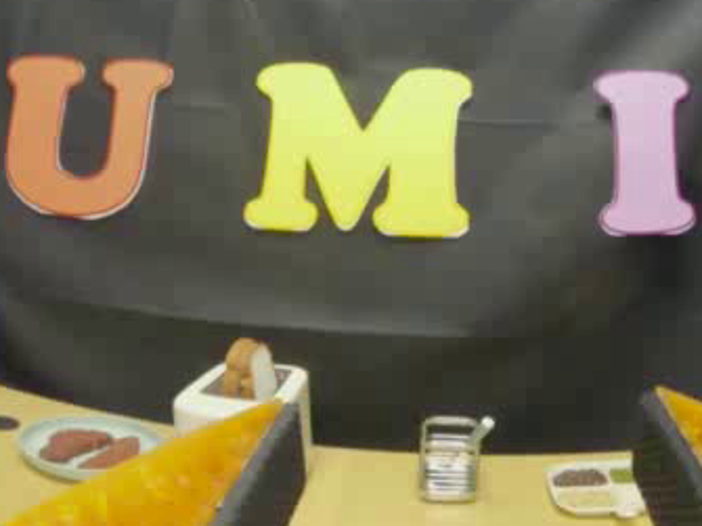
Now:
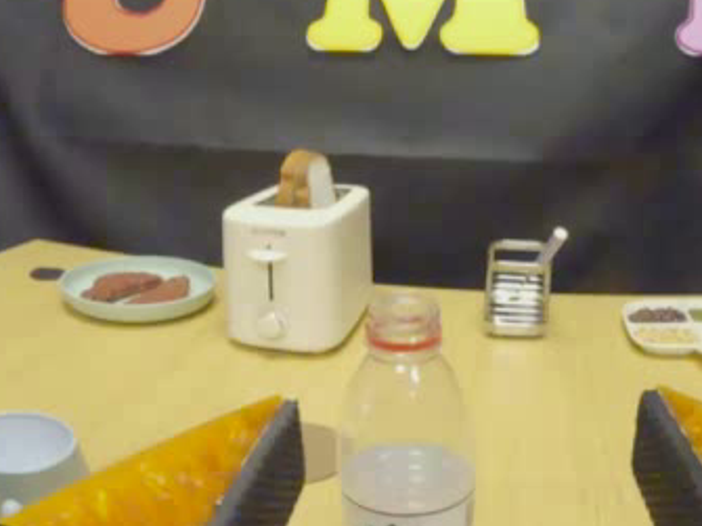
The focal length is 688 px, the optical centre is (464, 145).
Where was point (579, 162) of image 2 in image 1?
[507, 337]
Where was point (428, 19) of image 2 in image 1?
[362, 202]
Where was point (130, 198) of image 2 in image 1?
[76, 355]
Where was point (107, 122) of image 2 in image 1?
[51, 280]
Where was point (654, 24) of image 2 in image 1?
[580, 206]
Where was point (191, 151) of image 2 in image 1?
[133, 315]
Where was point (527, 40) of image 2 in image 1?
[457, 224]
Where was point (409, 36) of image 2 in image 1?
[344, 218]
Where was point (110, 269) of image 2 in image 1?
[63, 425]
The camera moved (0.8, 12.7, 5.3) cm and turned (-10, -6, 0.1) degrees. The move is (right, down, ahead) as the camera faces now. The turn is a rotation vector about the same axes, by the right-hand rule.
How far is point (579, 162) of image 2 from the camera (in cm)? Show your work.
Same point in image 1: (507, 337)
Lens distortion: too large to triangulate
Depth by eye ≈ 97.0 cm
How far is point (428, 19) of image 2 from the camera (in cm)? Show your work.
Same point in image 1: (362, 202)
Lens distortion: too large to triangulate
Depth by eye ≈ 99.5 cm
